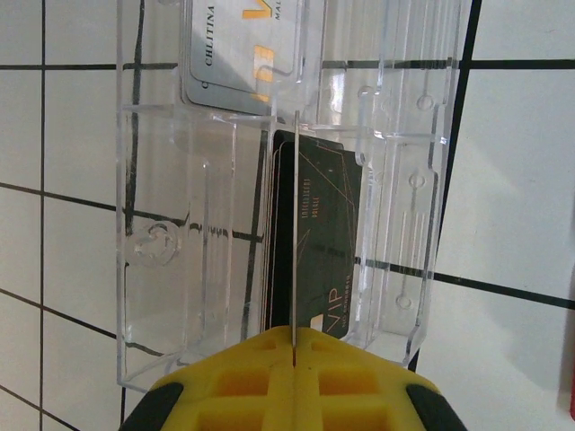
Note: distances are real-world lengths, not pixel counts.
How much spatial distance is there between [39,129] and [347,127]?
0.253 meters

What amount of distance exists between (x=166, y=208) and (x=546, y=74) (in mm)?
217

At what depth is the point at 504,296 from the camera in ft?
0.533

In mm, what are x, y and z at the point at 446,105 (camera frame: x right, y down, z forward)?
(75, -52, 165)

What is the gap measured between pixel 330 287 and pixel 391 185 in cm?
6.3

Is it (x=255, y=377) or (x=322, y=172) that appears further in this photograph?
(x=322, y=172)

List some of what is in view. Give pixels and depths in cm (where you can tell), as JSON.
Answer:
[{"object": "silvery card", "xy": [229, 55], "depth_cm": 11.4}, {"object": "clear plastic tray", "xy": [127, 269]}]

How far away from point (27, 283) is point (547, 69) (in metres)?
0.395

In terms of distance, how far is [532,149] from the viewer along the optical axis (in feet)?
0.501

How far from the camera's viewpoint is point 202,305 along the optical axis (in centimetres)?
23.4

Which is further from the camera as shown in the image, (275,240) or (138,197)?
(138,197)

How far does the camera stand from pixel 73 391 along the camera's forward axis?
0.300 m

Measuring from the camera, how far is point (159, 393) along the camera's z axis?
0.200ft

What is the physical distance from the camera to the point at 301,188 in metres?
0.125

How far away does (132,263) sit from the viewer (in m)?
0.256

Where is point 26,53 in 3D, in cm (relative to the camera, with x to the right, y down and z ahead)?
(-20.8, -13.2, 28.2)

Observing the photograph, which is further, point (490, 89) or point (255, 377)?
point (490, 89)

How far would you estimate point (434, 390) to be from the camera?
0.205 feet
